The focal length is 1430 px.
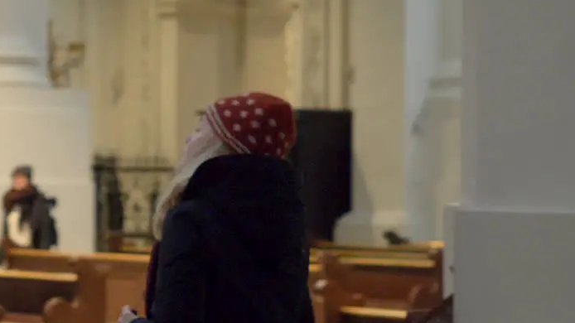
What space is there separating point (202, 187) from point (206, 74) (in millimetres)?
16335

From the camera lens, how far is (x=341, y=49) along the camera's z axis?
1666cm

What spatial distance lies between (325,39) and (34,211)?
6.57 meters

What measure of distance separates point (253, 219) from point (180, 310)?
0.82 feet

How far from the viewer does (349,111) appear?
15.9m

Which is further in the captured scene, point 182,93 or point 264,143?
point 182,93

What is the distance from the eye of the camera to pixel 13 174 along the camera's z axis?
11210 millimetres

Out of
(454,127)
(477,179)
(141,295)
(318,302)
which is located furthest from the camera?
(454,127)

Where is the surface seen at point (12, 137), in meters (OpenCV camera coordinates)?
(-2.31, -0.21, 12.05)

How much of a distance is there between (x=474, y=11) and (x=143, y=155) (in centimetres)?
1592

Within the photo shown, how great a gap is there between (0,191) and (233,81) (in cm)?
800

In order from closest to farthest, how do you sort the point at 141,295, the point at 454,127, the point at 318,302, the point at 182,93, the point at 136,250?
the point at 318,302 → the point at 141,295 → the point at 136,250 → the point at 454,127 → the point at 182,93

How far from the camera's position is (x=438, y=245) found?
434 inches

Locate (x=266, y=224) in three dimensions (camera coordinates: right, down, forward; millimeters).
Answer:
(-44, 131, 2958)

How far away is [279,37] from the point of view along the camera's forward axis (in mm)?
19823

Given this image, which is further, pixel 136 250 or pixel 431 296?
pixel 136 250

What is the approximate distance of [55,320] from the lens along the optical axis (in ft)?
24.9

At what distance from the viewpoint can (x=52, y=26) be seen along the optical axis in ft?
58.5

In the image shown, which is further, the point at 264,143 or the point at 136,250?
the point at 136,250

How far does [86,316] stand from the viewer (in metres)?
7.74

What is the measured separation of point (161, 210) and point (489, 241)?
70cm

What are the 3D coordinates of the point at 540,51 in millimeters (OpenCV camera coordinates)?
(504, -218, 2876)

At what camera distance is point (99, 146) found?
18635 mm
